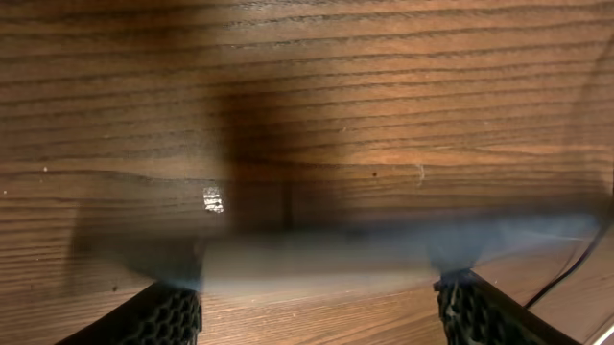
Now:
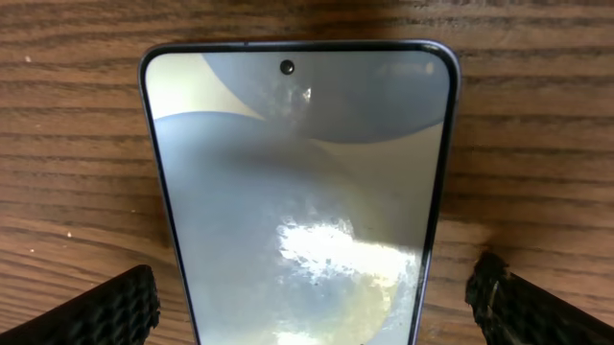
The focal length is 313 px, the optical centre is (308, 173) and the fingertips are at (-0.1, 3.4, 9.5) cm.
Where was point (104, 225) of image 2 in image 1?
[79, 155]
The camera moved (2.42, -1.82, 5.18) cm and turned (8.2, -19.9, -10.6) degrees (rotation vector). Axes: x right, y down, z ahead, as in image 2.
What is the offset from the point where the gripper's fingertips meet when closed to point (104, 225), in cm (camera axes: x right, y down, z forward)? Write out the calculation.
In image 1: (79, 155)
Lens distortion: small
Corrected for the turn = (79, 155) rotated by (-8.2, 19.9, 10.6) degrees = (219, 173)
Parallax in x = 219 - 104 = 115 px
Pixels from centre = 219 - 308 = -89 px
Depth = (focal length * move right - pixels from centre * move ahead) / parallax = (313 * 2.42 - (-89) * 5.18) / 115 = (757.46 - (-461.02)) / 115 = 1218.48 / 115 = 10.6 cm
Right of the camera = (x - centre x) * depth / focal length = (104 - 308) * 10.6 / 313 = -6.9 cm
Down from the camera = (y - centre y) * depth / focal length = (225 - 173) * 10.6 / 313 = 1.8 cm
Offset = (right, down, depth) - fingertips = (-6.9, 1.8, 10.6) - (-0.1, 3.4, 9.5) = (-6.8, -1.6, 1.1) cm
Between the fingers? no
